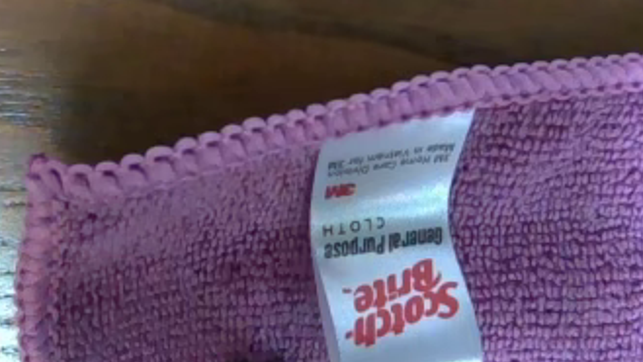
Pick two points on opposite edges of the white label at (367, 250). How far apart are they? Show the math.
Actual size ≈ 2.0 cm
Edges: (314, 253), (452, 247)
Size in the image = √((452 - 314)² + (253 - 247)²) = 138 px
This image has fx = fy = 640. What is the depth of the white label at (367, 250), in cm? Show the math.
Distance from the camera = focal length × actual size / size in the image = 640 × 2.0 / 138 = 9.3 cm
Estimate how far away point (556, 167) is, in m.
0.09
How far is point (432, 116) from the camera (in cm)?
8.5
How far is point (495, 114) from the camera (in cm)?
8.7
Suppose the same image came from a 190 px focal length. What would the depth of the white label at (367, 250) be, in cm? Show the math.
Distance from the camera = focal length × actual size / size in the image = 190 × 2.0 / 138 = 2.8 cm
